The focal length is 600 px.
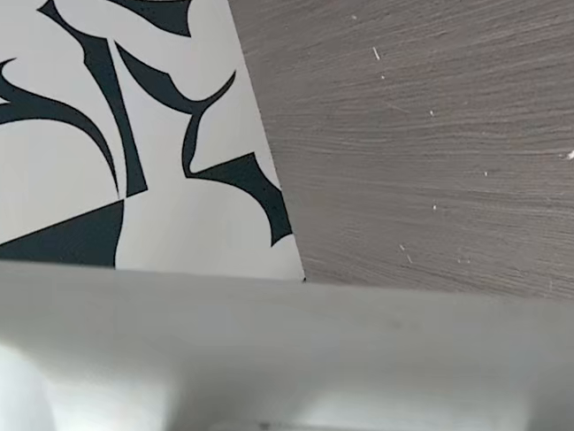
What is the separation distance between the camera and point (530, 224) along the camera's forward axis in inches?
14.56

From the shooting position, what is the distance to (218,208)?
0.736m

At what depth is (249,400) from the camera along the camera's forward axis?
0.312 ft

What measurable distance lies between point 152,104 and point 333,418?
632mm

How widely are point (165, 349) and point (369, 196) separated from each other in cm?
44.9

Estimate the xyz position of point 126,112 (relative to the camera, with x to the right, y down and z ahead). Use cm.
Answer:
(-17.5, -11.0, 67.7)

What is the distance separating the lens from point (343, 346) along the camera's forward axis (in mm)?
95

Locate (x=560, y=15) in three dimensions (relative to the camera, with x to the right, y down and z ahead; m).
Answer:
(0.147, -0.101, 0.294)

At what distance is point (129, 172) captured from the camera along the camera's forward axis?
0.687 meters

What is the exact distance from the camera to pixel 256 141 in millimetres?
747

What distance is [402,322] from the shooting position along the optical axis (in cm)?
9.6

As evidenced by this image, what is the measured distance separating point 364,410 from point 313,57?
1.533 feet

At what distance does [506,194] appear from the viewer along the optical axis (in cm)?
37.8

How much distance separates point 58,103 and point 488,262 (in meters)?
0.467

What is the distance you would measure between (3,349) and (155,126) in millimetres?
619

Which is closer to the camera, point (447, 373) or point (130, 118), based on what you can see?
point (447, 373)

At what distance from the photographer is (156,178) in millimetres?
701

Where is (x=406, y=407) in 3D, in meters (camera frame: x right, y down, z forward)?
(0.019, 0.027, 0.095)

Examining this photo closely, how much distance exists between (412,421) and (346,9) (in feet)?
1.350
